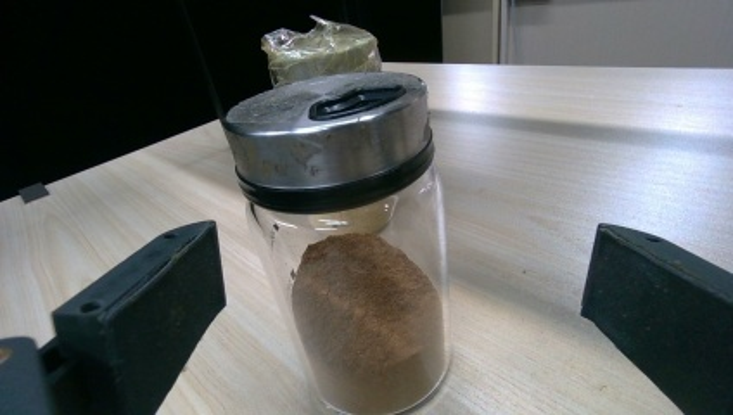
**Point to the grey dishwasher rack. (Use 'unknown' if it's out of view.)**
unknown

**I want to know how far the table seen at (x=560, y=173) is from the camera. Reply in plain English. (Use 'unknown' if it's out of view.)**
The camera sees the table seen at (x=560, y=173) at a depth of 25.4 centimeters.

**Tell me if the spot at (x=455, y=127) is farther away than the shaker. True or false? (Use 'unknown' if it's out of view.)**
True

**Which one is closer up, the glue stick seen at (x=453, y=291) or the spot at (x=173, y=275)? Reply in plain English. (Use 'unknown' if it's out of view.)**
unknown

